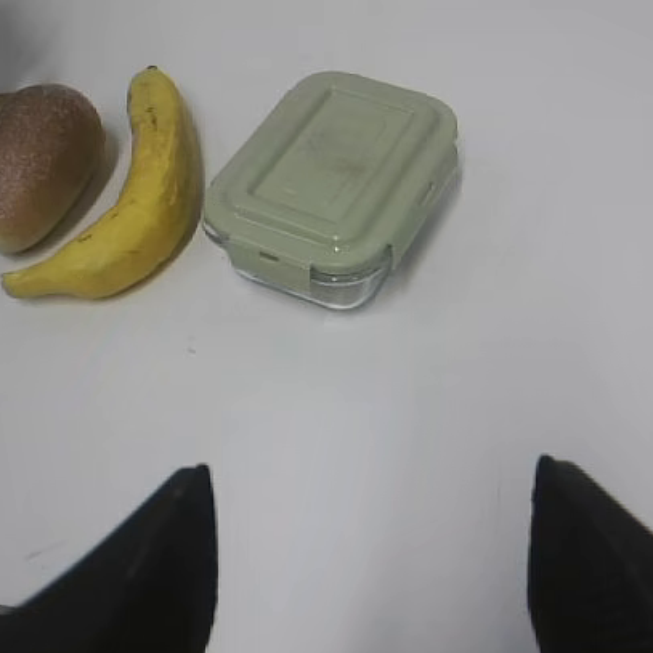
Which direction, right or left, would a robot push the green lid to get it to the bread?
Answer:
left
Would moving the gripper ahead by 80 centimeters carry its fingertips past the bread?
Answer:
yes
